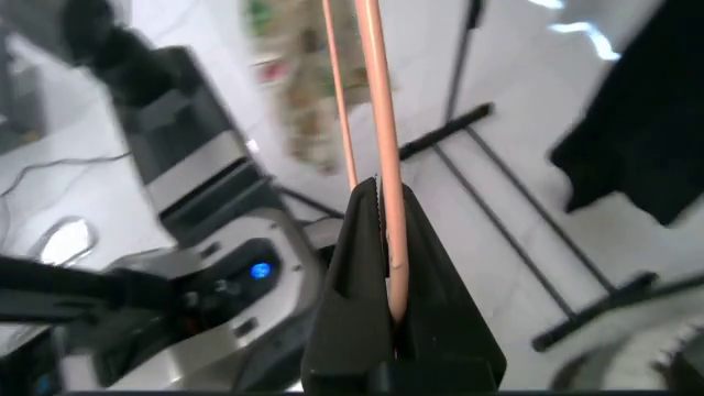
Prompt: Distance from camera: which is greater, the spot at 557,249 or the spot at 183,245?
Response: The spot at 557,249.

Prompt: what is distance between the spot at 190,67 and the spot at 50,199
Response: 122.3cm.

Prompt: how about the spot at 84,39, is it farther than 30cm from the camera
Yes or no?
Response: Yes.

